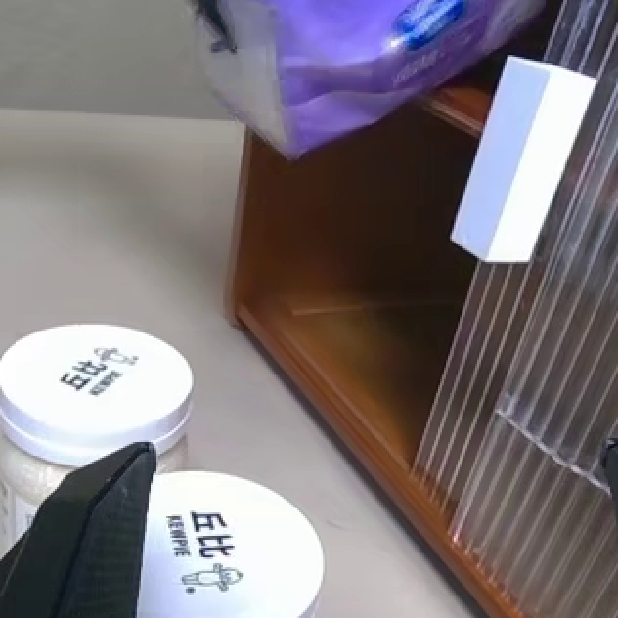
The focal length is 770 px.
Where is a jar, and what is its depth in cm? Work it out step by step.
Location: (90, 390)
Opposite edges: (2, 437), (185, 431)
Span in pixels = sqrt((185 - 2)^2 + (437 - 431)^2) = 183 px
True span ≈ 4.9 cm
Depth = focal length * true span / span in pixels = 770 * 4.9 / 183 = 20.6 cm
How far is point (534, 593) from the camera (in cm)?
26.0
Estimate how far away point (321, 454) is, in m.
0.355
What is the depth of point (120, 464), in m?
0.098
